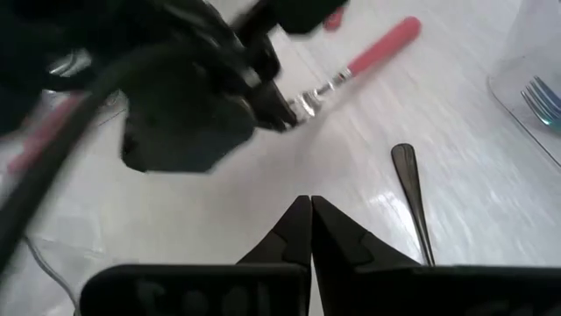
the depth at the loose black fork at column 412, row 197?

about 9.2 in

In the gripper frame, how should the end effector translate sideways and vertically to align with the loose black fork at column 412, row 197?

right 3.7 in; down 2.2 in

